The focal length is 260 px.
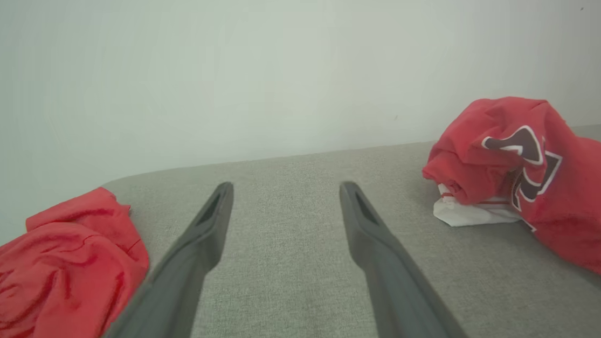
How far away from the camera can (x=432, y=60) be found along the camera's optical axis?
0.554 m

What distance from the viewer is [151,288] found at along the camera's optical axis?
0.197ft

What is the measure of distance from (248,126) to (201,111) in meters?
0.102

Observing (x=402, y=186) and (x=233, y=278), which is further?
(x=402, y=186)

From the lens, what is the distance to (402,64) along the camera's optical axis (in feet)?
1.810

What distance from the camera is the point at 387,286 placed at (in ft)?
0.224

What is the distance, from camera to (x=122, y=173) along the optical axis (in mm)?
570

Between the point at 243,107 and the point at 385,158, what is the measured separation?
0.307 meters

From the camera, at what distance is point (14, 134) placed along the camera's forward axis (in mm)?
501

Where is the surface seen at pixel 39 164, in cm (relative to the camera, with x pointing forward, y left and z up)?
(53.6, 59.1, 1.2)

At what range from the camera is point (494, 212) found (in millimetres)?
263

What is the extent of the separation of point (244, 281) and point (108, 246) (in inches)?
4.89

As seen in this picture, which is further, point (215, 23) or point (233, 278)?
point (215, 23)

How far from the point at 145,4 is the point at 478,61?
65.8 centimetres

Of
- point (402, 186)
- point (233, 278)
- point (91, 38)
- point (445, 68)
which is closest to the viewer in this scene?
point (233, 278)

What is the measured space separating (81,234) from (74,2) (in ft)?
1.507

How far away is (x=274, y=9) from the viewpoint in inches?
18.95

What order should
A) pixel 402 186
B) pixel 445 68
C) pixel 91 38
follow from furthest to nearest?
pixel 445 68 → pixel 91 38 → pixel 402 186

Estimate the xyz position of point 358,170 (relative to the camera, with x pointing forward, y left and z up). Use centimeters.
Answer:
(36.9, -8.0, -0.3)

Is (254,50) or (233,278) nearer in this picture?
(233,278)

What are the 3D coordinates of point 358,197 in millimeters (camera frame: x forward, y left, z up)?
(98, -21, -11)

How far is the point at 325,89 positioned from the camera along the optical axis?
55.3cm

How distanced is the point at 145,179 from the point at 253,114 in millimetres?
248
